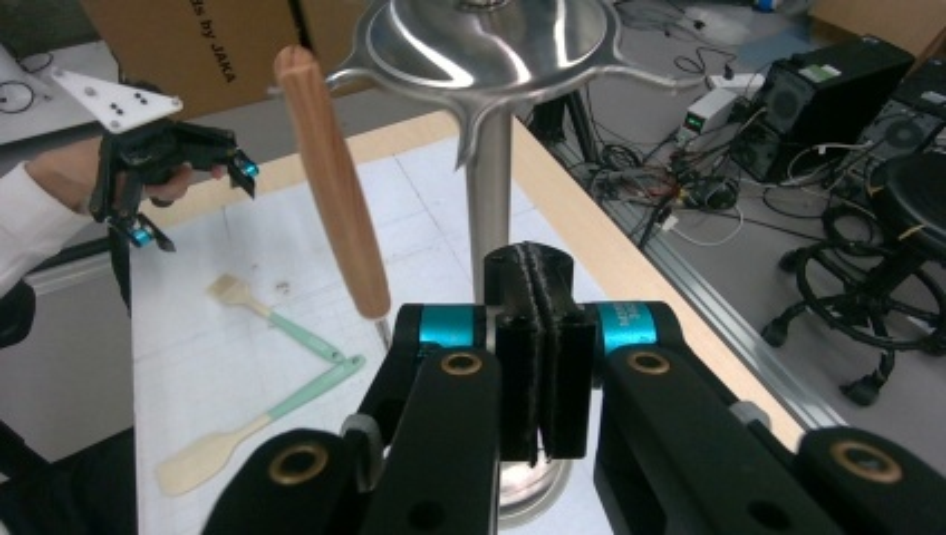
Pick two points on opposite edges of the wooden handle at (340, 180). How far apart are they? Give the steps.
Physical size ≈ 1.5 cm
Edges: (313, 189), (356, 175)
Size in pixels = √((356 − 313)² + (189 − 175)²) = 45 px
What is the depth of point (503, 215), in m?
0.213
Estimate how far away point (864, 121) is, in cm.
145.8
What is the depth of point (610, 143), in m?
1.747
